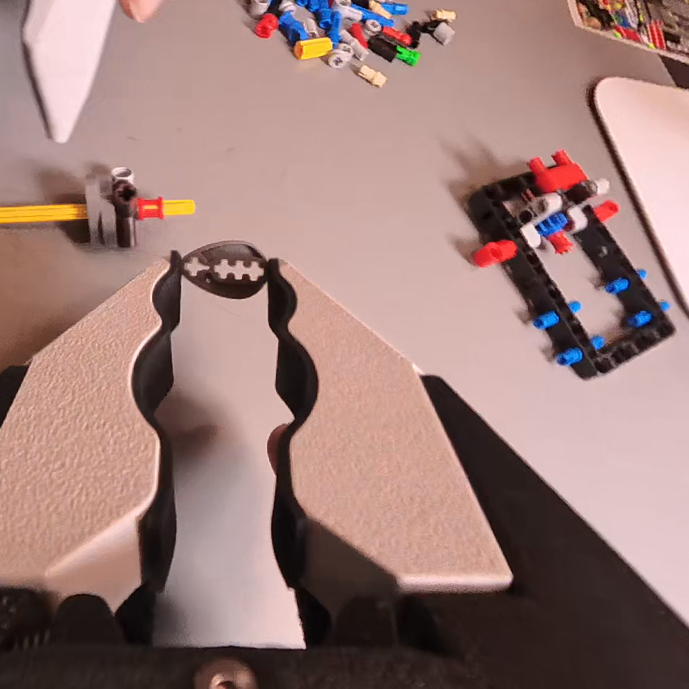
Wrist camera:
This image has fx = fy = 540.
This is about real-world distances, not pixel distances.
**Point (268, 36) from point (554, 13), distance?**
20.0 cm.

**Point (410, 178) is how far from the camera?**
24.1 cm.

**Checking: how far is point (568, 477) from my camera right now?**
21.8 cm.

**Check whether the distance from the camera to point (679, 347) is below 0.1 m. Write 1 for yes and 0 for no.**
0

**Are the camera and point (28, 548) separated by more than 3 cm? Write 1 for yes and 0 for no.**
1

